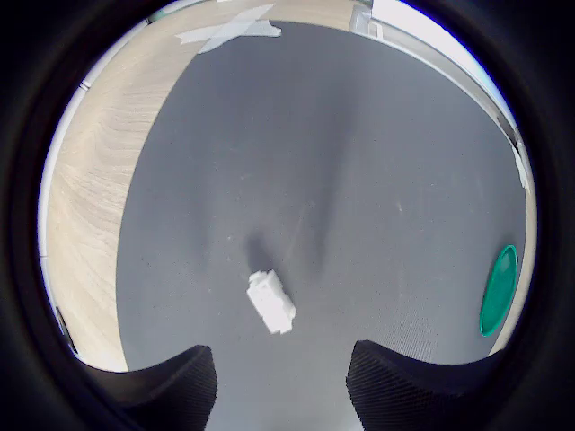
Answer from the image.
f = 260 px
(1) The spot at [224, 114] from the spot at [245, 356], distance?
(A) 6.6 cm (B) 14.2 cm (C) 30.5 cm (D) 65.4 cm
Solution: (B)
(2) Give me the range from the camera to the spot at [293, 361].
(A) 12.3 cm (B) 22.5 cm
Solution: (A)
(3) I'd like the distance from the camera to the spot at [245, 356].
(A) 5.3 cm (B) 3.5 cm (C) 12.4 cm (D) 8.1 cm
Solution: (C)
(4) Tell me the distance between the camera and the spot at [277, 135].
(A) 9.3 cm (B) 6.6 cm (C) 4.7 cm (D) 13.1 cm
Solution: (D)
